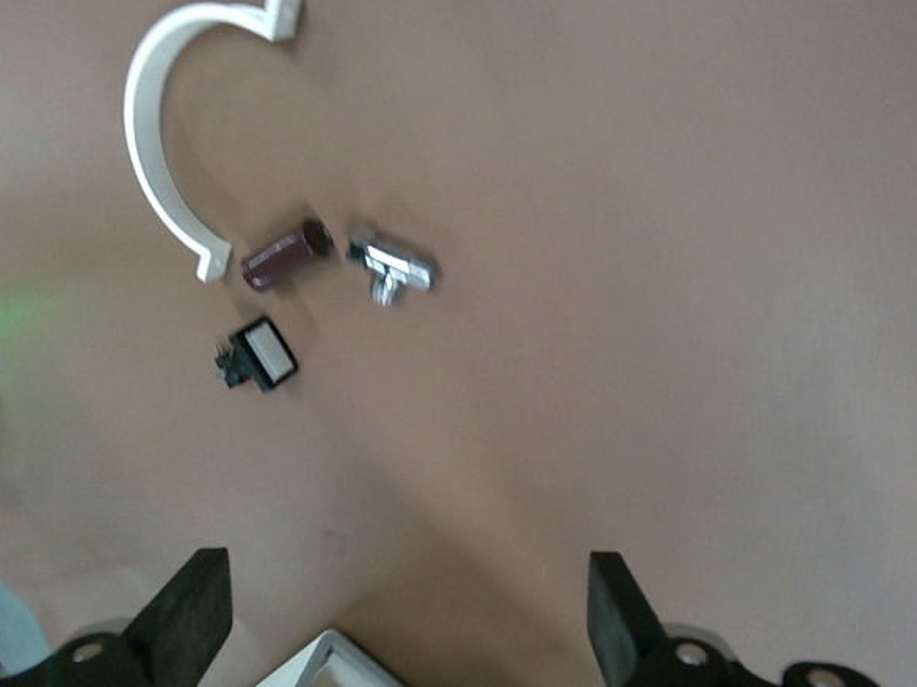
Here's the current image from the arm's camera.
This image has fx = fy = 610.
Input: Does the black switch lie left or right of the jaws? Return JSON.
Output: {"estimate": "left"}
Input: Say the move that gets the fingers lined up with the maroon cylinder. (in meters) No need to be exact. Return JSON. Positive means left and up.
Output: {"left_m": 0.10, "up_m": 0.11}
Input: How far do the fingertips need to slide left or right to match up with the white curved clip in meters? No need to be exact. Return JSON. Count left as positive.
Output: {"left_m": 0.20}
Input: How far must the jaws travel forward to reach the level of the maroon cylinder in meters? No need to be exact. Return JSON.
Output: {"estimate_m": 0.25}
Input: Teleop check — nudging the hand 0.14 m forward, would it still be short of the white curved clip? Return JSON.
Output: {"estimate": true}
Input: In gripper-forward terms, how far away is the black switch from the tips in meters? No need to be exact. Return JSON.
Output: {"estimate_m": 0.28}
